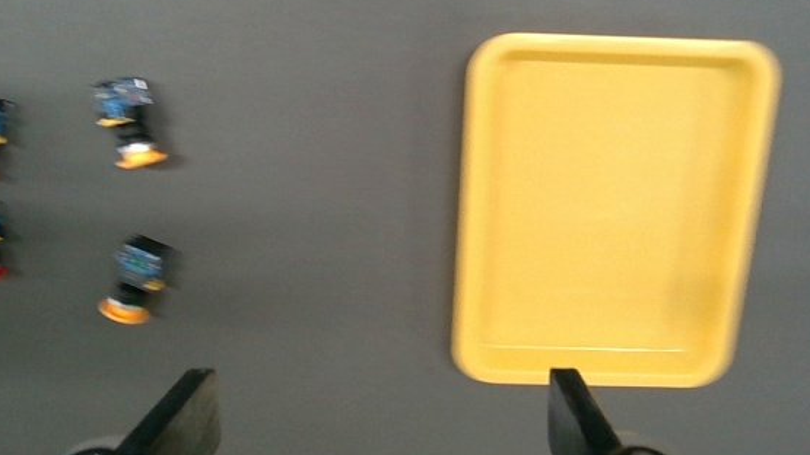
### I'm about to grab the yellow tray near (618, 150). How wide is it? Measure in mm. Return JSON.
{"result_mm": 272}

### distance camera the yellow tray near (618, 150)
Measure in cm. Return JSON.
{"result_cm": 52.5}

